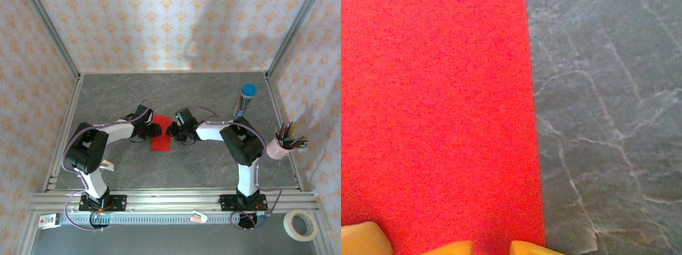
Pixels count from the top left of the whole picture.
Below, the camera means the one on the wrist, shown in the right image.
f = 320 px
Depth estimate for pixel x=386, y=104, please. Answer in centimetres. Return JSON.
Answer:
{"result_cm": 10.3}
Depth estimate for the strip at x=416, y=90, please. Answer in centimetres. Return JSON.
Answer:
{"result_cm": 9.6}
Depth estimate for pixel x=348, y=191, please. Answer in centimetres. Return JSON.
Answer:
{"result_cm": 12.1}
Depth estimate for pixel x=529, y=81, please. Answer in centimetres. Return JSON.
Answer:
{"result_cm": 7.8}
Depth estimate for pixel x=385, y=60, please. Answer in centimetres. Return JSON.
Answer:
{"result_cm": 10.0}
